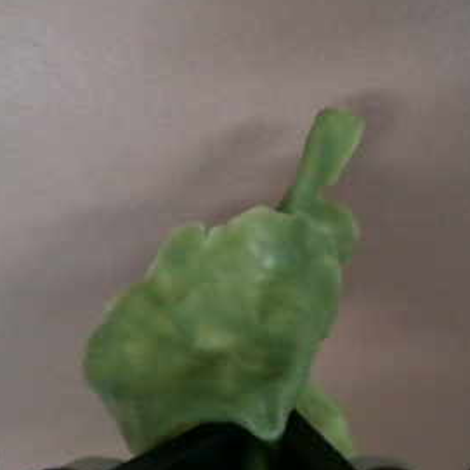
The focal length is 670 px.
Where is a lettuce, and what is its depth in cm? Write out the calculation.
Position in the image: (214, 340)
Edge pixels: (87, 348), (313, 355)
Apparent size = √((313 − 87)² + (355 − 348)²) = 226 px
Actual size ≈ 5.0 cm
Distance = focal length × actual size ÷ apparent size = 670 × 5.0 ÷ 226 = 14.8 cm
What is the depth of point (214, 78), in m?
0.225
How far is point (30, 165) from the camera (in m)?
0.225
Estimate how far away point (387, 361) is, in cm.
25.3
